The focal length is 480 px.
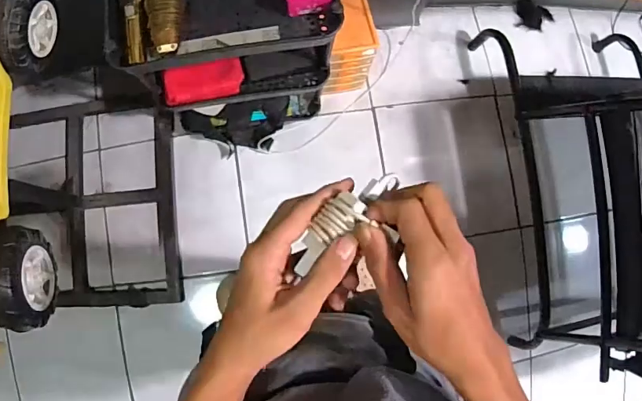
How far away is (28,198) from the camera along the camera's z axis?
3.936 ft

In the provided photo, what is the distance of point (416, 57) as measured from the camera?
52.93 inches

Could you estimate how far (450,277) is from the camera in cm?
28.0

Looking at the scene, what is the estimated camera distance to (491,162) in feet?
4.476

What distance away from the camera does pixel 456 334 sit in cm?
28.3

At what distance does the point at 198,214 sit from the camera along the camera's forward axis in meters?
1.266

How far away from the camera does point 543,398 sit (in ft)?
4.387

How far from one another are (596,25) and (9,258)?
5.887ft

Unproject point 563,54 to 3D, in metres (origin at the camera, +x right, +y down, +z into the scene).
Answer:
(0.809, -0.474, 1.394)

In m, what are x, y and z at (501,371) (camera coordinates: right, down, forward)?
(0.126, 0.114, 0.299)

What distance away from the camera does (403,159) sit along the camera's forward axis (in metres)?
1.339

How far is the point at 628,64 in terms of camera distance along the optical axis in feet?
4.115

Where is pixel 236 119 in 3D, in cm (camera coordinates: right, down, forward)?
(-21.1, -20.5, 119.8)

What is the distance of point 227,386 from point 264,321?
53mm
